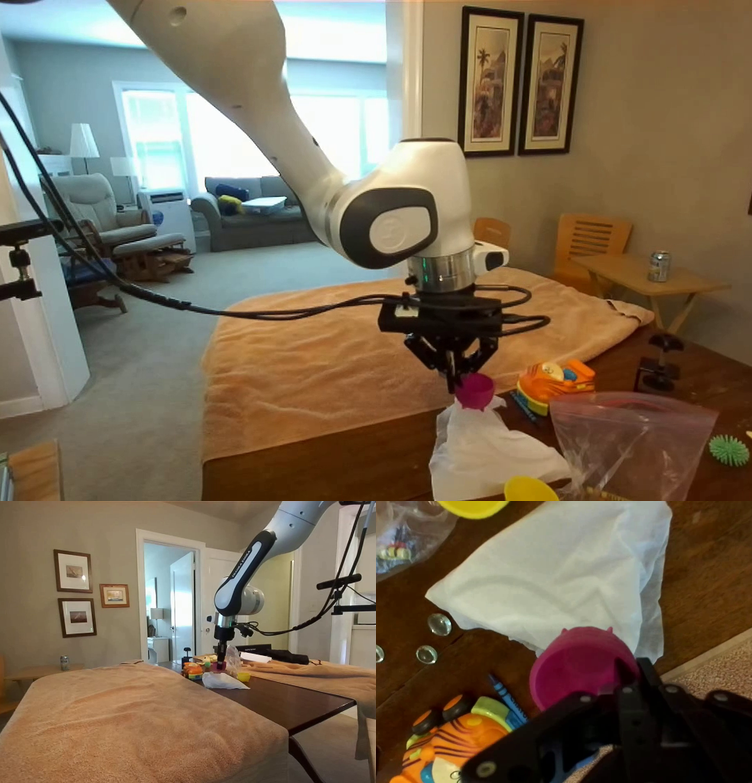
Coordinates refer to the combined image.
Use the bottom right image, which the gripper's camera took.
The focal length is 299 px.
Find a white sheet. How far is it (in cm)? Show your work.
Location: (562, 579)
Edges: (461, 563), (662, 576)
Span in the image = sqrt((662 - 461)^2 + (576 - 563)^2) = 201 px
Real span: about 15.1 cm
Depth = focal length * real span / span in the image = 299 * 15.1 / 201 = 22.5 cm
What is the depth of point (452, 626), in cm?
26.4
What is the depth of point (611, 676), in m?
0.184
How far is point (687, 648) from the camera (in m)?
0.242
